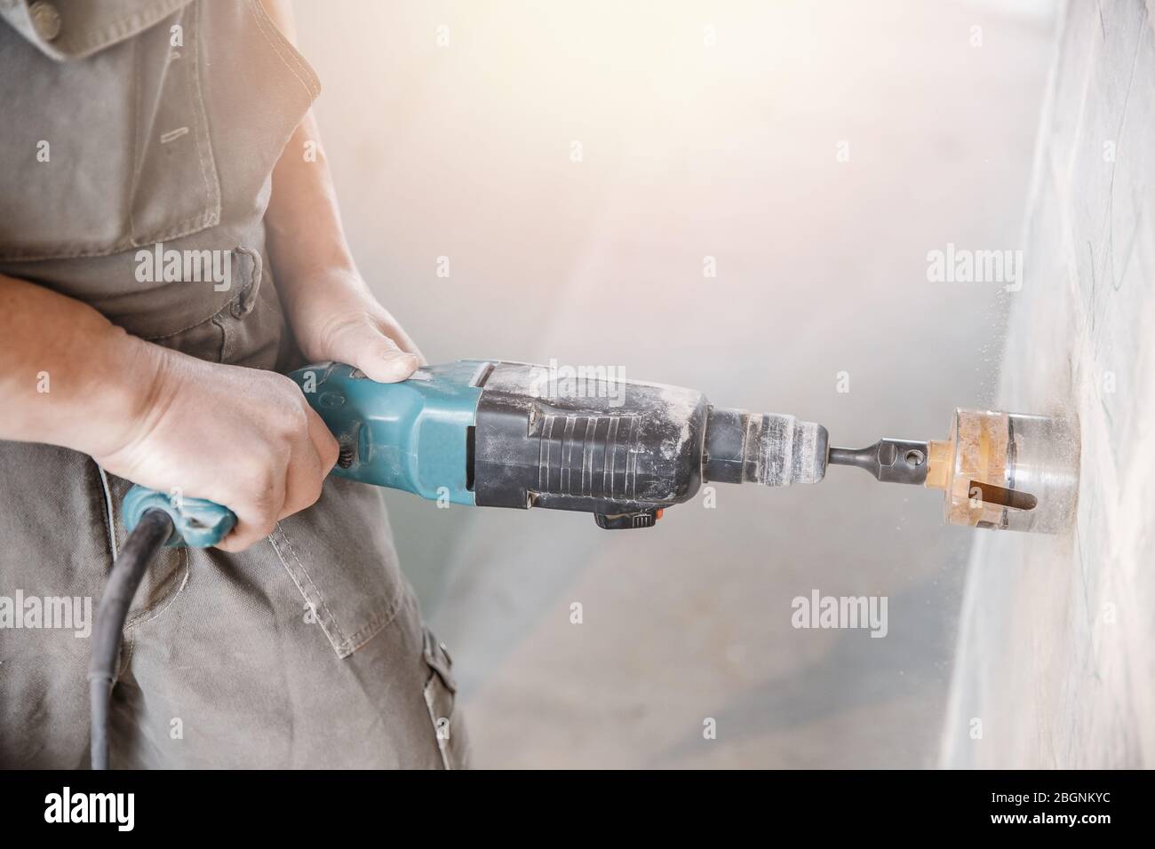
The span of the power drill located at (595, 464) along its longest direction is 52.9 cm.
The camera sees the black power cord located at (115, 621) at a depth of 70.2 cm.
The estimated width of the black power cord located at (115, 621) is 1.3 cm.
